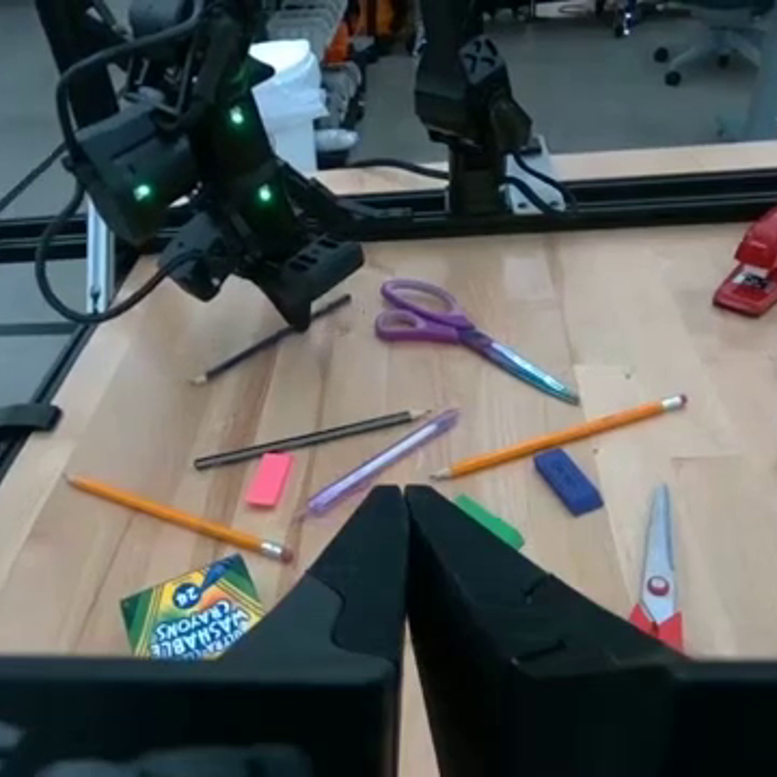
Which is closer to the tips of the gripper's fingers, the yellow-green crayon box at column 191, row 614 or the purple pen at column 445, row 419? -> yellow-green crayon box
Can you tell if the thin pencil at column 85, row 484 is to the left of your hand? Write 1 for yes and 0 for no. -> 1
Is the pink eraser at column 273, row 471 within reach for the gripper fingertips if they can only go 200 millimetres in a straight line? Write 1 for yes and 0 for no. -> 0
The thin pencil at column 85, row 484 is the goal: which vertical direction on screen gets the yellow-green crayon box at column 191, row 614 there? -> up
